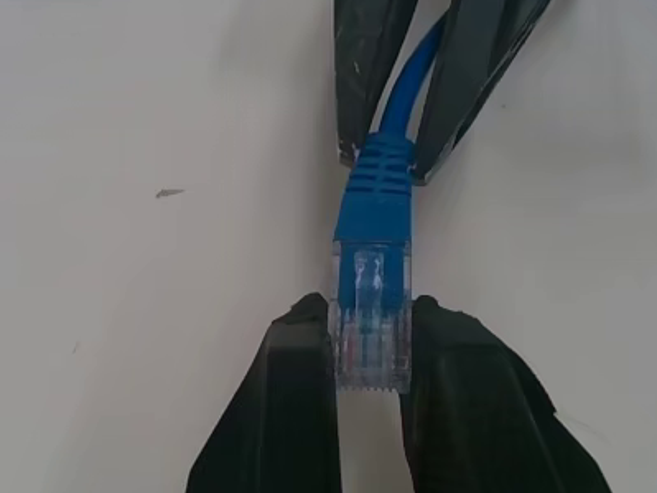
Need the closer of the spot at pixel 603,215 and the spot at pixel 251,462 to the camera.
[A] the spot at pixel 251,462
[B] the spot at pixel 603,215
[A]
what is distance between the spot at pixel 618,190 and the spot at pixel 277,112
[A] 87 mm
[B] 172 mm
[A]
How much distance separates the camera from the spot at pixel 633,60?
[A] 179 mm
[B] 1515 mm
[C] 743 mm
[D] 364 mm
[A]
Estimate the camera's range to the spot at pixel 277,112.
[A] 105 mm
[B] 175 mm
[B]
